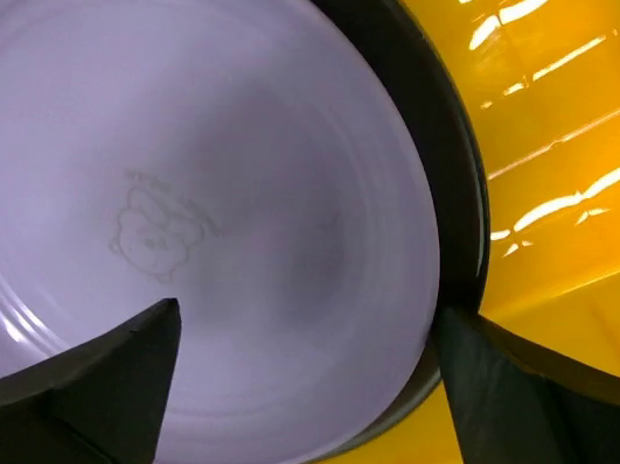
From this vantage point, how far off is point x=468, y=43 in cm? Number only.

15.0

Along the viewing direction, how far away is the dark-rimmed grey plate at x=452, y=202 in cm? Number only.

12.6

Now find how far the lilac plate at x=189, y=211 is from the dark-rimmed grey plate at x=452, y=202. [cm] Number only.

8.4

